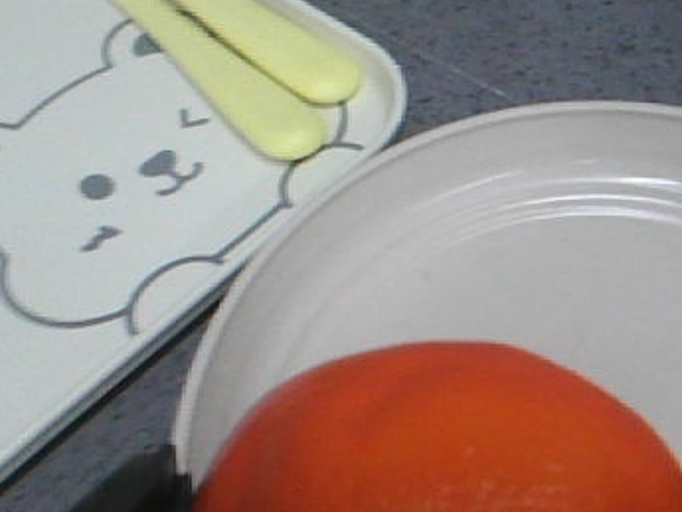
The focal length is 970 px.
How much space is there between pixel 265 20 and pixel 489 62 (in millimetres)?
72

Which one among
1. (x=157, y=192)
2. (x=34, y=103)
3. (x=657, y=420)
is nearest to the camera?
(x=657, y=420)

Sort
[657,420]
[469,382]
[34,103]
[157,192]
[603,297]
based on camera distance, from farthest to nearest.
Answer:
[34,103] → [157,192] → [603,297] → [657,420] → [469,382]

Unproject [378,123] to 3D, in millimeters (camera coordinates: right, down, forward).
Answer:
(11, -39, 290)

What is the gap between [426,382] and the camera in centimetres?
10.6

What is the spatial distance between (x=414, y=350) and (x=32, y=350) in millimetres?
163

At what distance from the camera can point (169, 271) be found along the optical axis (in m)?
0.267

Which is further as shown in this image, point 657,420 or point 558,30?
point 558,30

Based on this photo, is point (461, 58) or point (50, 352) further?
point (461, 58)

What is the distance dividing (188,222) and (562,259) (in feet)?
0.339

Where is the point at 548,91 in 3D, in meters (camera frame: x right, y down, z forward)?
(0.065, -0.052, 0.305)

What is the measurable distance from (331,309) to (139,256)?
0.058 m

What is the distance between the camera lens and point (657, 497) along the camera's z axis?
0.096 m

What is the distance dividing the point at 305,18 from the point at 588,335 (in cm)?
13.6

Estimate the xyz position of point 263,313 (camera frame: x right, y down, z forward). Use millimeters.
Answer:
(-18, 14, 237)

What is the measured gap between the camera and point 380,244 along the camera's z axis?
0.255 metres

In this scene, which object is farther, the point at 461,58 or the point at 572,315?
the point at 461,58

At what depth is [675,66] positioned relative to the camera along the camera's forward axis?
0.311 m

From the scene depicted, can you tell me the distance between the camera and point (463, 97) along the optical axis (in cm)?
30.5

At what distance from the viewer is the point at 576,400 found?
0.346 feet

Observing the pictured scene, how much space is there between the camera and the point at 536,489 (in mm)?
93

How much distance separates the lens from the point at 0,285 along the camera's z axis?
26.7 cm

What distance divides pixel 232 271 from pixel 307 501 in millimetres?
159
